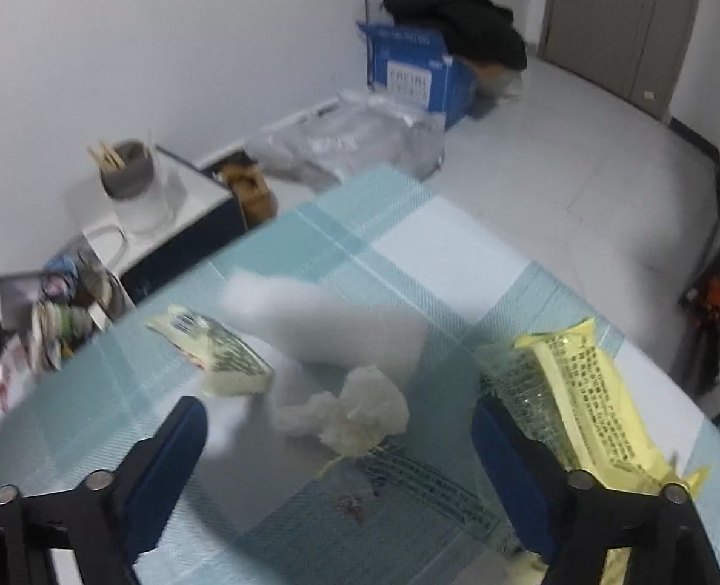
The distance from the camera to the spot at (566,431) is 12.9 centimetres.
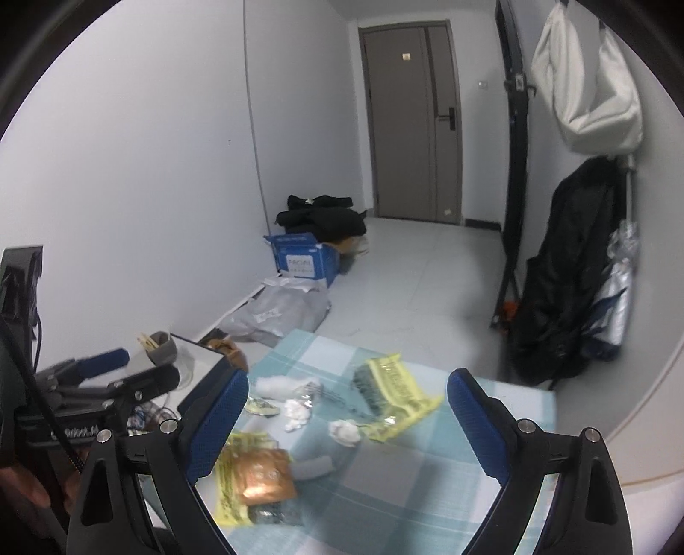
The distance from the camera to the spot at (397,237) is 203.6 centimetres.
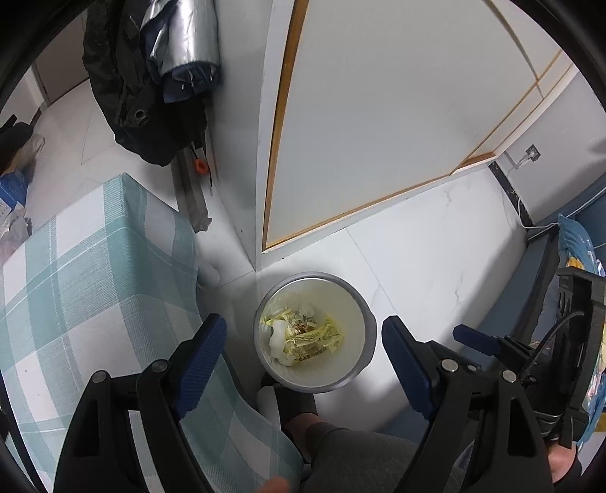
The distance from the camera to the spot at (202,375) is 7.8 centimetres.
